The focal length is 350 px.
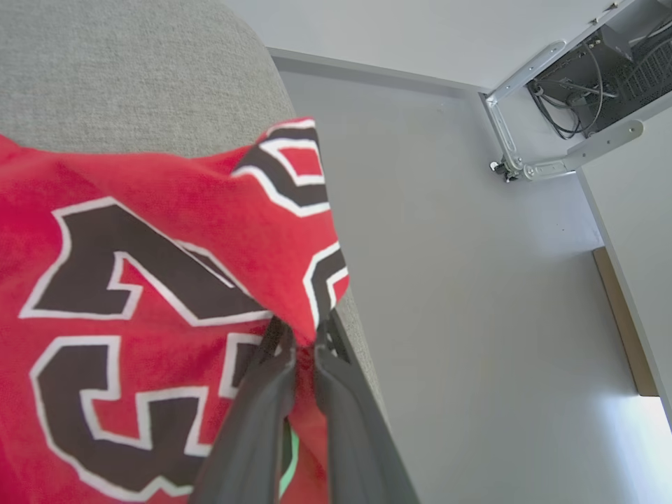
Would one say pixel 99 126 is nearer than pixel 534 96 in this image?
Yes

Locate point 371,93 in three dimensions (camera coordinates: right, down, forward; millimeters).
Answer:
(68, -317, 721)

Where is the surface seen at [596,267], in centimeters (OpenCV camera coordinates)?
(56.2, 3.4, 78.8)

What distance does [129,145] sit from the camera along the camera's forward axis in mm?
190

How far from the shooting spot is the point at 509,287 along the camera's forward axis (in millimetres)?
650

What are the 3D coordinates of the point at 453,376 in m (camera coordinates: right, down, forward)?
(0.177, 0.189, 0.527)

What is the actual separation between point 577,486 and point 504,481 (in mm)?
165

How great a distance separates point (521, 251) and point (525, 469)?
15.09 inches

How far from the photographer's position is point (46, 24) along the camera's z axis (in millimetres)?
199

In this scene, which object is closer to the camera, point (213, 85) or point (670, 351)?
point (213, 85)

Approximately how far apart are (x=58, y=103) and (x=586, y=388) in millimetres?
833

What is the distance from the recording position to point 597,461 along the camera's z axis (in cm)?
59.0

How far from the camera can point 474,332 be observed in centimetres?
57.6

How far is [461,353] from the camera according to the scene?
54.9cm

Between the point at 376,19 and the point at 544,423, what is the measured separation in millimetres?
706

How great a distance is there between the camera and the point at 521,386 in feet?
1.90

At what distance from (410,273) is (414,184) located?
0.18 m

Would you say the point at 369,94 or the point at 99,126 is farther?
the point at 369,94

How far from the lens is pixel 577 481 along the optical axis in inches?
21.95

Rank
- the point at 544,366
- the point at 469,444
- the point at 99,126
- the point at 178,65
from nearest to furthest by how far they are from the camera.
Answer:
the point at 99,126 → the point at 178,65 → the point at 469,444 → the point at 544,366

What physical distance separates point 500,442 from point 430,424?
0.428ft

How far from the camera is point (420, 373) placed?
50.4 cm

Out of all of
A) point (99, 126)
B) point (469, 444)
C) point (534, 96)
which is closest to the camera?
point (99, 126)
